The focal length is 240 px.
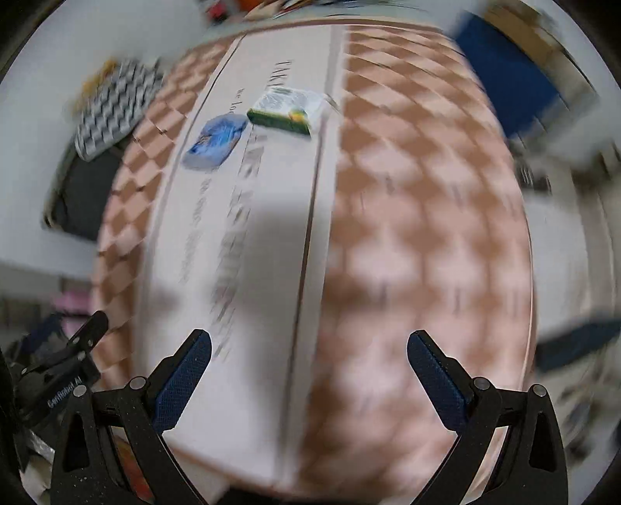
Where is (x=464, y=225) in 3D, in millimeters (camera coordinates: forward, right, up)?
(237, 181, 44)

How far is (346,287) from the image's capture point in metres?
0.251

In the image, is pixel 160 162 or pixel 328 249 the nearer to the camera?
pixel 328 249

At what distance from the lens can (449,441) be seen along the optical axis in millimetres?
197

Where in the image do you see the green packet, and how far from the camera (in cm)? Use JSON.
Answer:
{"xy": [289, 110], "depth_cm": 27.4}

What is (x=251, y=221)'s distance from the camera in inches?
11.11

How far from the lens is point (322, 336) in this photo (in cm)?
24.7

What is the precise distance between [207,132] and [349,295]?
314mm

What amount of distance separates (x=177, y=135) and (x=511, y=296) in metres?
0.570

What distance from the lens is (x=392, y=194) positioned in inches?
10.13

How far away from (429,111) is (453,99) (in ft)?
0.218

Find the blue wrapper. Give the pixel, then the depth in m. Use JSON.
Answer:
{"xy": [215, 141], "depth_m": 0.299}

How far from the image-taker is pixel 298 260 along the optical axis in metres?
0.264

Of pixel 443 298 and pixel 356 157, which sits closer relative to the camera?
pixel 443 298

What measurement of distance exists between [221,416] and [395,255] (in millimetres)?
292

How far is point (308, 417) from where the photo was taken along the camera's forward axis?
23.4 cm

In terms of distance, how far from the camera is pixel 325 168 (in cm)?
27.7

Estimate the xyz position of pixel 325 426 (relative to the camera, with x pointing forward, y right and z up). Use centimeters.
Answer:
(22.9, 1.9, -18.6)
